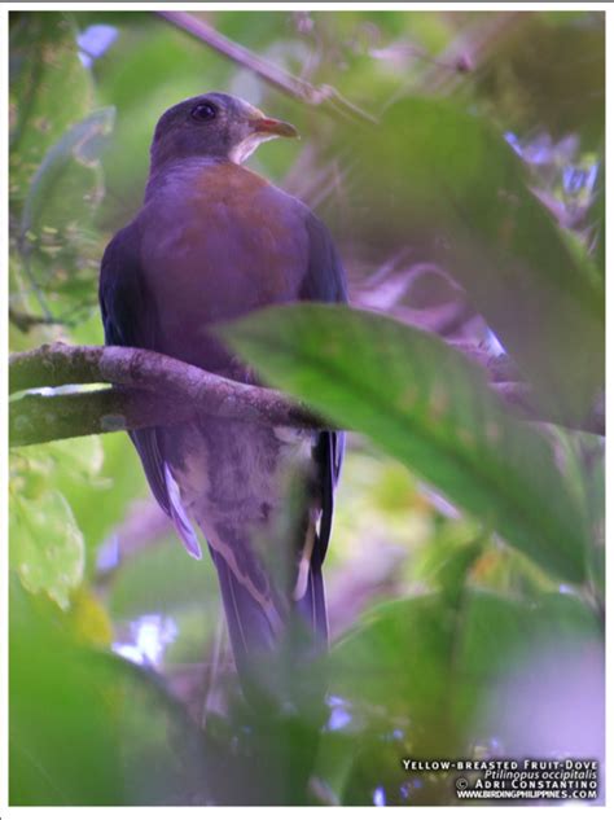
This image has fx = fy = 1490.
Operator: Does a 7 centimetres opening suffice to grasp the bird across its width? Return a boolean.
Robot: False
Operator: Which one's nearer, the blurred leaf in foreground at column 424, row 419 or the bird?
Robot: blurred leaf in foreground
